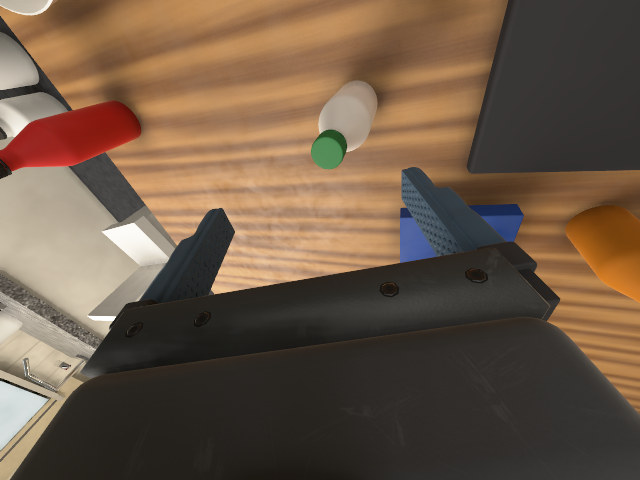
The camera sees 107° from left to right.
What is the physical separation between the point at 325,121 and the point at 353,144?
0.037 metres

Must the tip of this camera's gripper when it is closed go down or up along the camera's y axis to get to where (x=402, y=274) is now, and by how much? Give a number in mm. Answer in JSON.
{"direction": "down", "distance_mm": 32}

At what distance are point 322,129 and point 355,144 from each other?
39 mm

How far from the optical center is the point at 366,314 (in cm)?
5.6

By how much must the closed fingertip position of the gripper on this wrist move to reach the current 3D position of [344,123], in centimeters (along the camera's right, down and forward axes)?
(2.9, -9.0, 8.1)

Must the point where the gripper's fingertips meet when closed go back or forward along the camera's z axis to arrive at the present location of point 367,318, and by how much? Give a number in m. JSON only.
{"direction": "back", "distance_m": 0.096}

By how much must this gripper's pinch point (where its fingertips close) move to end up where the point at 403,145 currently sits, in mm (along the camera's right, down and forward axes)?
(131, -119, 210)

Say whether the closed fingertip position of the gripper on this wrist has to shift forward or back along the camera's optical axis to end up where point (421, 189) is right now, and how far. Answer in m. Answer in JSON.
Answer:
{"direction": "back", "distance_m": 0.034}

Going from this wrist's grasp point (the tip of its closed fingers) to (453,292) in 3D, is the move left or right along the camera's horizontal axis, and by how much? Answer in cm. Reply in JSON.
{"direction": "right", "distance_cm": 3.6}

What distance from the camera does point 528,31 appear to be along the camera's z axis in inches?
9.36

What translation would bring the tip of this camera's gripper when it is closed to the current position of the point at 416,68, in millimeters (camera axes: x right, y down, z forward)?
(126, -191, 147)

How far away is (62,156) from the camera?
35.6 centimetres

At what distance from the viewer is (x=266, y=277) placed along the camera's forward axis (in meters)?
0.687

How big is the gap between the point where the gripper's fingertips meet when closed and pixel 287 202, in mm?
348

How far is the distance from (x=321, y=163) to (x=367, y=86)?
165 mm

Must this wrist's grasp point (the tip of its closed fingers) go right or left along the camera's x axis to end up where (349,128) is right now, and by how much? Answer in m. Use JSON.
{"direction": "right", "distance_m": 0.034}

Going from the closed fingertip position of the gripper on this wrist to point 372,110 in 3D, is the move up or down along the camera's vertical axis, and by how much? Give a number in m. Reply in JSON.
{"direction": "up", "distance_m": 0.128}

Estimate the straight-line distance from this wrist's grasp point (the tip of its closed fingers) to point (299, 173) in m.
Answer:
0.305

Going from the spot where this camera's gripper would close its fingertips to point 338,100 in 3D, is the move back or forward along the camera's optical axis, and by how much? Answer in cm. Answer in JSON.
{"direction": "forward", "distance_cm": 9.8}

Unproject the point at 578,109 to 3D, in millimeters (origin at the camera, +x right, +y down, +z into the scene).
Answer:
(288, -145, 266)
